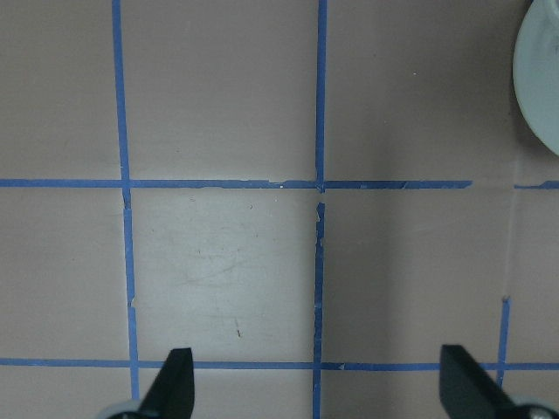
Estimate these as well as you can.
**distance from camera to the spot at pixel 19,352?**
About 52.8 cm.

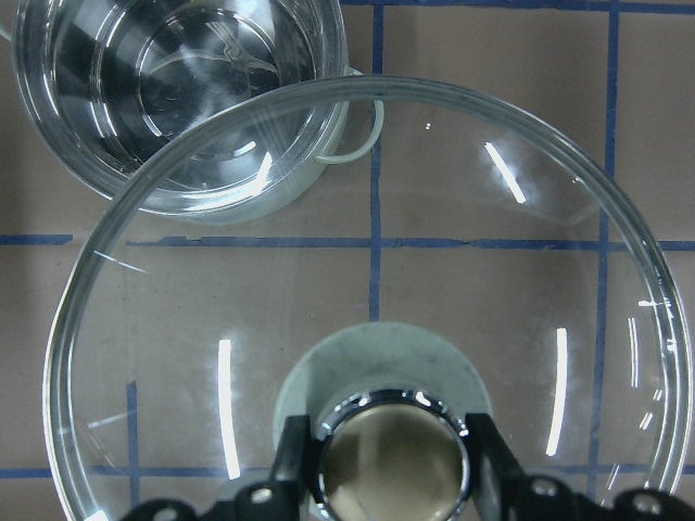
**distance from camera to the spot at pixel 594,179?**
About 19.6 cm.

